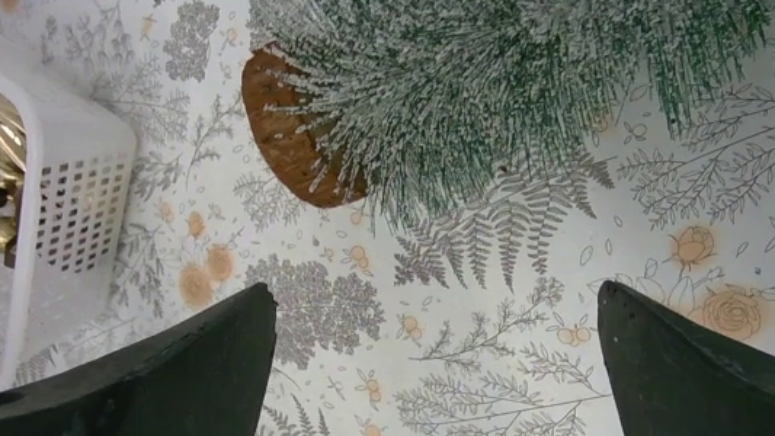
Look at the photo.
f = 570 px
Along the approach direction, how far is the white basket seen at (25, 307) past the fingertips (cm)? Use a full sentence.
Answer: The fingertips would draw even with the white basket seen at (25, 307) after a forward move of 15 centimetres.
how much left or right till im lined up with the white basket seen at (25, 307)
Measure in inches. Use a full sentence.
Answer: In the left-right direction, the white basket seen at (25, 307) is displaced from the claw by 12 inches to the left.
